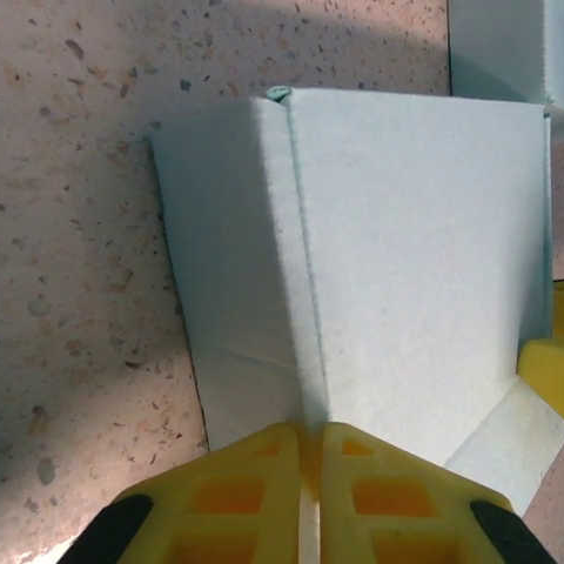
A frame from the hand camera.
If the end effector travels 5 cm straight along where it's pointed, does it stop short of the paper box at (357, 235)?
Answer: no
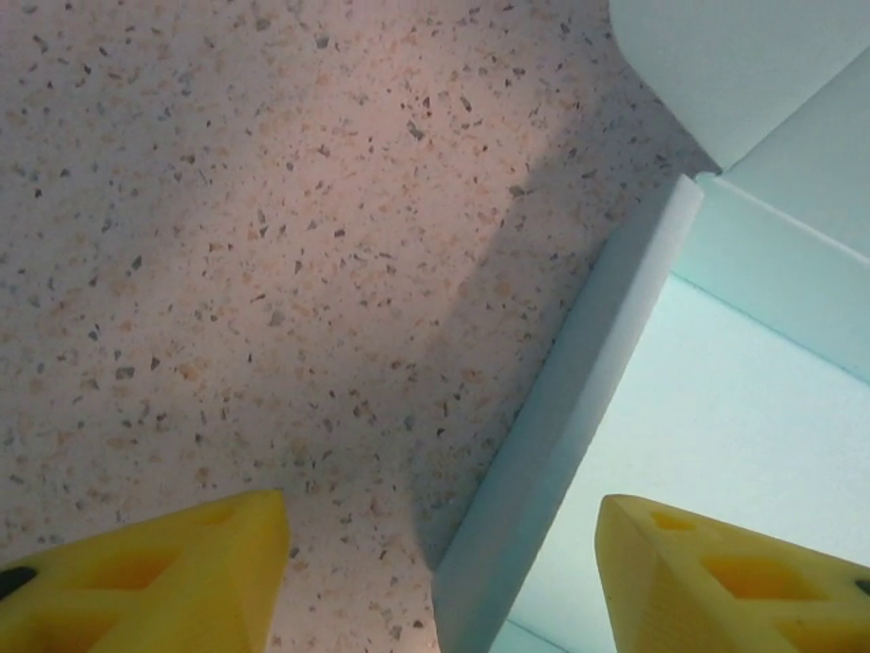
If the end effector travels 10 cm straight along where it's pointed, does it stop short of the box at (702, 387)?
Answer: no
